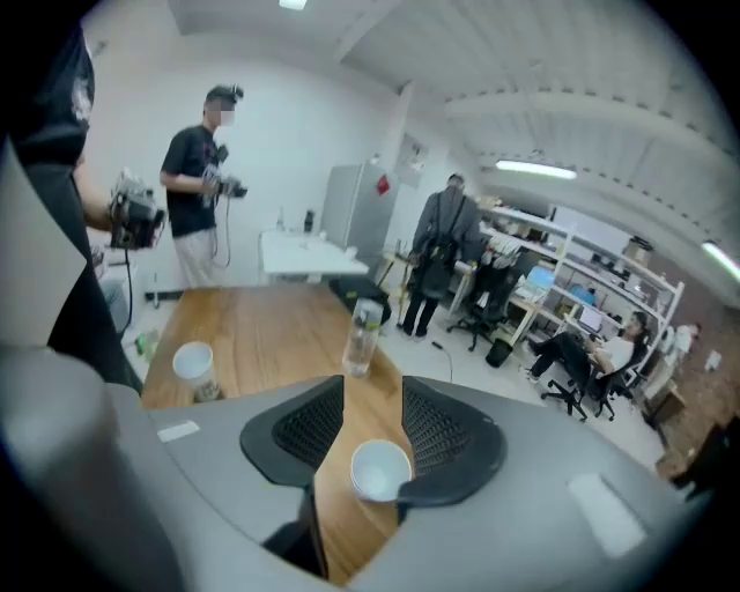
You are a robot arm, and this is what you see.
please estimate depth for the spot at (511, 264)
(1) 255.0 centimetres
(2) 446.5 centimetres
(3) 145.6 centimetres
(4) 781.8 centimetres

(3)

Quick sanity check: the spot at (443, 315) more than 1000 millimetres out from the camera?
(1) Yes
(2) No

(1)

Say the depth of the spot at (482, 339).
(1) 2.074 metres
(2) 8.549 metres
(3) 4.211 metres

(1)

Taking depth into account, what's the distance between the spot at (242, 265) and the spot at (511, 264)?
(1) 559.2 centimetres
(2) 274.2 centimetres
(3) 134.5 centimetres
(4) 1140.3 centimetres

(2)

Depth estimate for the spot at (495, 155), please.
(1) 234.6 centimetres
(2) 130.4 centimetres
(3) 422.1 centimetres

(1)

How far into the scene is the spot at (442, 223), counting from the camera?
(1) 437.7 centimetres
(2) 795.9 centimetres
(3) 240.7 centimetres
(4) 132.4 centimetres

(4)

